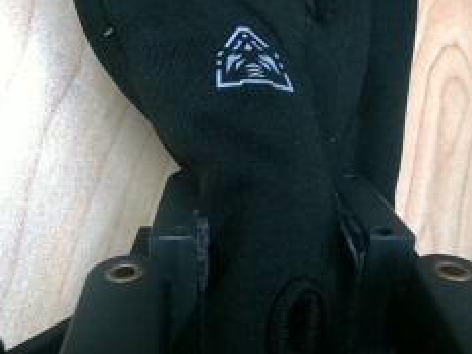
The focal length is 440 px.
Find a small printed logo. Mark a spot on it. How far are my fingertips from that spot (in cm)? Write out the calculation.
Where the fingertips would meet: pixel (271, 217), depth: about 11.2 cm
Small printed logo: pixel (249, 62), depth: about 9.0 cm
Forward = object depth - fingertip depth = 9.0 - 11.2 = -2.2 cm
Right of the fingertips: about -0.6 cm
Down from the fingertips: about -3.2 cm
Straight-line distance = sqrt(forward^2 + right^2 + down^2) = sqrt((-2.2)^2 + (-0.6)^2 + (-3.2)^2) = 3.9 cm
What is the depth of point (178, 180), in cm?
10.9
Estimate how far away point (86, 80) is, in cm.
11.8
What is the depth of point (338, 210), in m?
0.089
